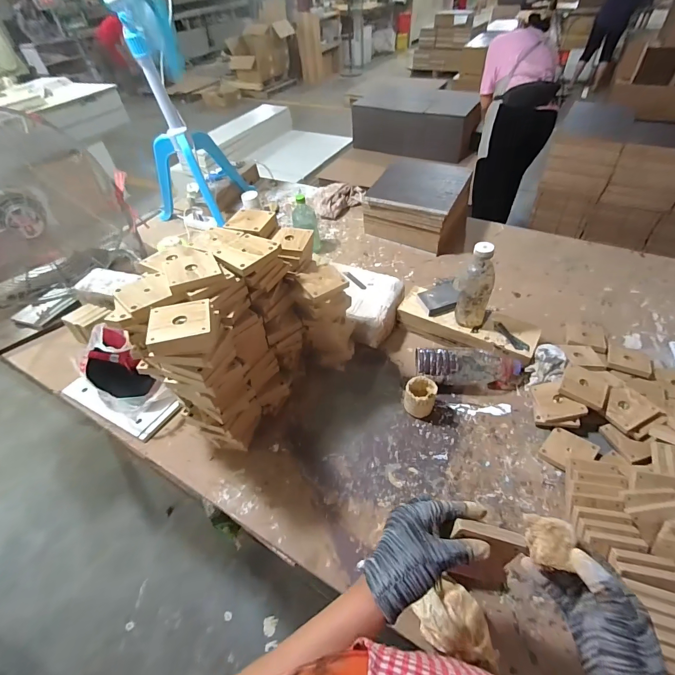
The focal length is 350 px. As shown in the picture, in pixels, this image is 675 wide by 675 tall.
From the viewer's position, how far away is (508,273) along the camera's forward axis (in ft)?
3.642

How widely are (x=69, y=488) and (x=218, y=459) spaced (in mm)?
1282

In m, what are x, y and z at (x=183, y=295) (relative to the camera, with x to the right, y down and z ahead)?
(-0.239, -0.065, 0.551)

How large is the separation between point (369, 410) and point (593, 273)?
828mm

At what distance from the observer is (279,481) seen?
699mm

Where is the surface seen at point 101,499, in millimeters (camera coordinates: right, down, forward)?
(-998, 686, 1493)

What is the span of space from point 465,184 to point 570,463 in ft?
2.899

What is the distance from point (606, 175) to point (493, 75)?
34.68 inches

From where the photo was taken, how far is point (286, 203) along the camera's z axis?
1495 millimetres

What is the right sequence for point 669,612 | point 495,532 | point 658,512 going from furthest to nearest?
point 658,512, point 669,612, point 495,532

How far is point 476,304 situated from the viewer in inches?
32.49

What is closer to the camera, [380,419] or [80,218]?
[380,419]

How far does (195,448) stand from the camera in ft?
2.471

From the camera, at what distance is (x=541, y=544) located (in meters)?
0.370

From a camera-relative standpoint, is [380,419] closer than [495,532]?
No

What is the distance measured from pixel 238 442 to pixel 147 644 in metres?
1.014

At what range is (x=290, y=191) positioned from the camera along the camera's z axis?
156.8cm

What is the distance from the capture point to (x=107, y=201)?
4.742ft

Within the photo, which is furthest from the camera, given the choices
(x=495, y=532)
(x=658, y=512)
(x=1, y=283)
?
(x=1, y=283)

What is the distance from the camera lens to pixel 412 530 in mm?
374

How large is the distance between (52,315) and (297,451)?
871mm

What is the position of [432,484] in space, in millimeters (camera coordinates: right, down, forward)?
(186, 286, 689)

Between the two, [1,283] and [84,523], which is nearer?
[1,283]
